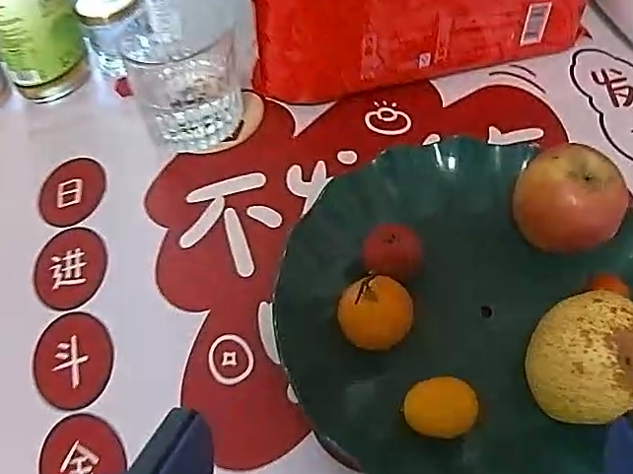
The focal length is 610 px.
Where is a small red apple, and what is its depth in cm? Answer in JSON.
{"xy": [573, 199], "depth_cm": 33.5}
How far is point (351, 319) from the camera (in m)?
0.315
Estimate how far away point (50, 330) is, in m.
0.328
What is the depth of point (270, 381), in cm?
32.4
